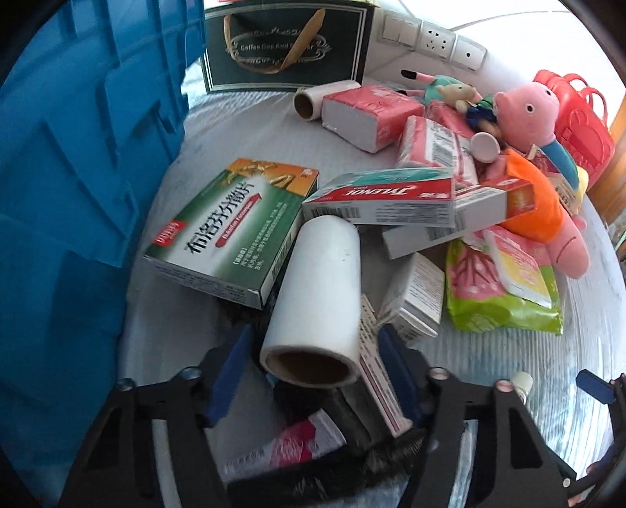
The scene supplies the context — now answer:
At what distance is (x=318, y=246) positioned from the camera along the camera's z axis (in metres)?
0.132

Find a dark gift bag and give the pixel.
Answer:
(286, 43)

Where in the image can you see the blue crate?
(78,156)

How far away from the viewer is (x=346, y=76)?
281 mm

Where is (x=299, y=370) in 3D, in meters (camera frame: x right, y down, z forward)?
(-0.006, 0.052, 0.111)

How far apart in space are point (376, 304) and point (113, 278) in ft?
0.645

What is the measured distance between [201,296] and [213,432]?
98 mm

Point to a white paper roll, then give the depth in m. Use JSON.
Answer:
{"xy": [317, 289], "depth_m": 0.110}

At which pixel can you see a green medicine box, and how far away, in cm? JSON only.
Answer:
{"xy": [231, 227], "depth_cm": 14.3}

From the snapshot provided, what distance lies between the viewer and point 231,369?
3.26 inches

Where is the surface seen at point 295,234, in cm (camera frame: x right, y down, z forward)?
(-1.1, -2.0, 15.8)

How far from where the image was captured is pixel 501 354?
152mm

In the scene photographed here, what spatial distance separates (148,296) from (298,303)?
0.136 m

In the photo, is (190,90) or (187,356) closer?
(187,356)

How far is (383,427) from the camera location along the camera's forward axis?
11.7 cm

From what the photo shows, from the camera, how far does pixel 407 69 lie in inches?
14.12

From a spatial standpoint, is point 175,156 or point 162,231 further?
point 175,156

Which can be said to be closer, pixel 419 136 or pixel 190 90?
pixel 419 136

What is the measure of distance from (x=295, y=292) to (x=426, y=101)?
396mm

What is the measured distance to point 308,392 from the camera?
11.7cm

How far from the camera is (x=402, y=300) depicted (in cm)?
12.8
